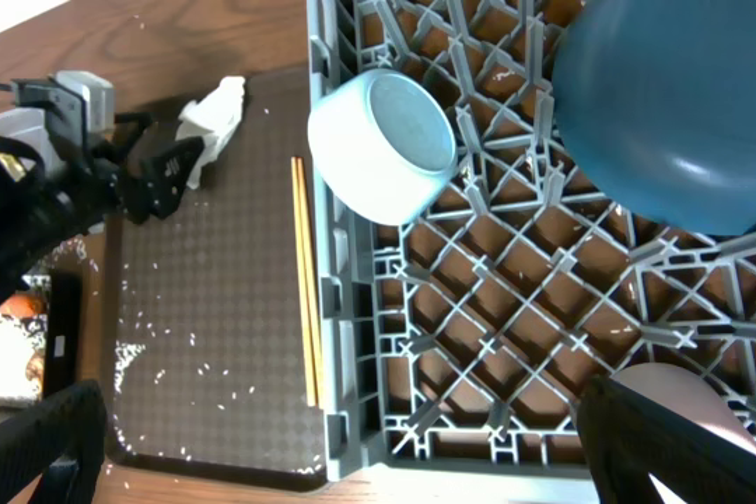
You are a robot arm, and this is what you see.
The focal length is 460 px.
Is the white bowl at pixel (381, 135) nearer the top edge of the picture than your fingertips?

Yes

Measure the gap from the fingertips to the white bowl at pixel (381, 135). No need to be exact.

Roughly 23 centimeters

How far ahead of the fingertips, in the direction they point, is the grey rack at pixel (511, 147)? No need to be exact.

Roughly 31 centimeters

